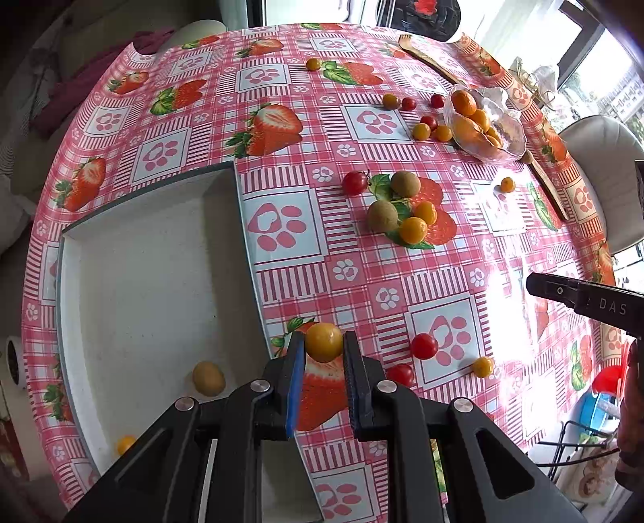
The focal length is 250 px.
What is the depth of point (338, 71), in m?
0.271
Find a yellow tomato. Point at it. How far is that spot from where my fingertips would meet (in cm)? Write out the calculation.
Where the fingertips would meet: pixel (324, 339), depth ≈ 13.1 cm
Yellow tomato: pixel (324, 341), depth ≈ 11.2 cm
Forward = object depth − fingertip depth = 11.2 − 13.1 = -1.9 cm
Right of the fingertips ≈ 0.0 cm
Down from the fingertips ≈ -0.4 cm
Straight-line distance = √(forward² + right² + down²) = √((-1.9)² + 0.0² + (-0.4)²) = 1.9 cm
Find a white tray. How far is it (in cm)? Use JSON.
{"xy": [153, 262], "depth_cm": 17.9}
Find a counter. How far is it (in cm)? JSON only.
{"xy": [362, 258], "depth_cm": 20.1}
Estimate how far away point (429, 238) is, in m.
0.213
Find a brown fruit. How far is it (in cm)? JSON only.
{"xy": [209, 378], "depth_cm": 14.3}
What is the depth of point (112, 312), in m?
0.163
